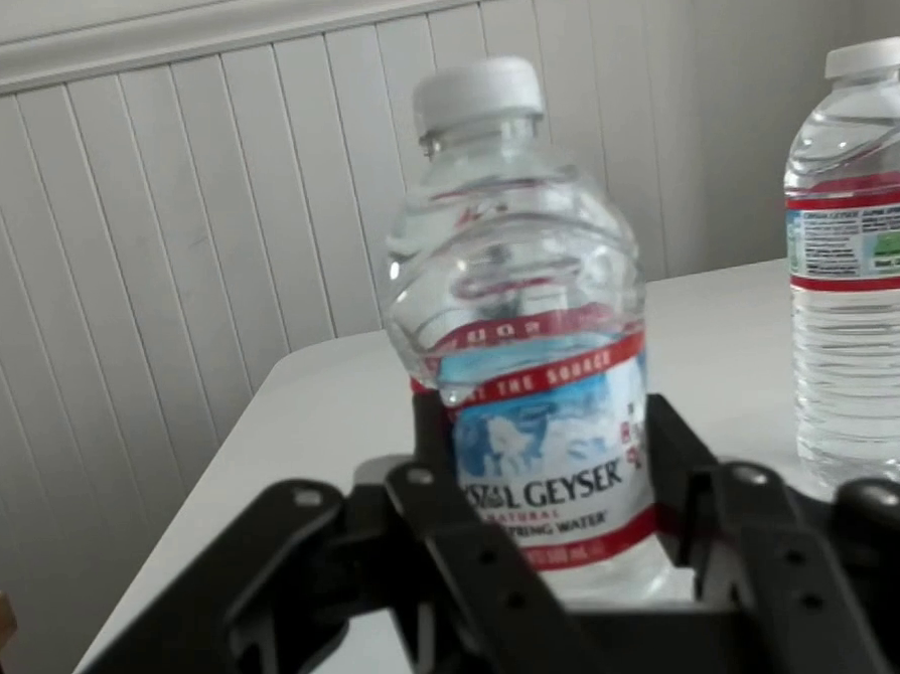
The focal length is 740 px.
Question: Need the farther of the bottle at x=858, y=145 and the white cap at x=481, y=90 from the camera.
Answer: the bottle

Question: Do you know how wide the white cap at x=481, y=90 is?
Answer: 0.5 in

Question: Please, the length of the white cap at x=481, y=90?
Answer: 1.1 in

